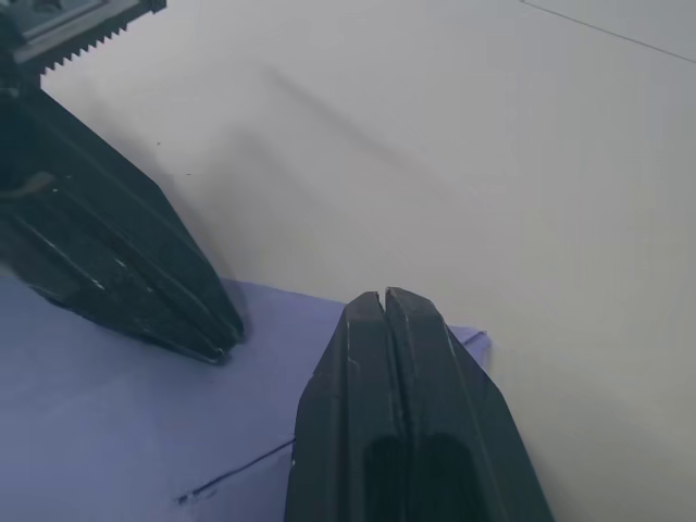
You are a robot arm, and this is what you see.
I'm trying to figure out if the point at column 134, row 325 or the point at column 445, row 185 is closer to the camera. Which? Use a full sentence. Weighing the point at column 134, row 325 against the point at column 445, row 185 for camera distance, the nearer is the point at column 134, row 325.
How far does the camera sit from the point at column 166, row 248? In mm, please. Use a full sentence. The camera depth at the point at column 166, row 248 is 94 millimetres.
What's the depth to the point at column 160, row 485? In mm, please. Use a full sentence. From the lens, the point at column 160, row 485 is about 82 millimetres away.
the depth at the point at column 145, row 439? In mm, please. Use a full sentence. The point at column 145, row 439 sits 89 millimetres from the camera.
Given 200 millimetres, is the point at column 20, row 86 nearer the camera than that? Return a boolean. true
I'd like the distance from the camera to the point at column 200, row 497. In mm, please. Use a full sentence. In camera coordinates, the point at column 200, row 497 has a depth of 79 millimetres.
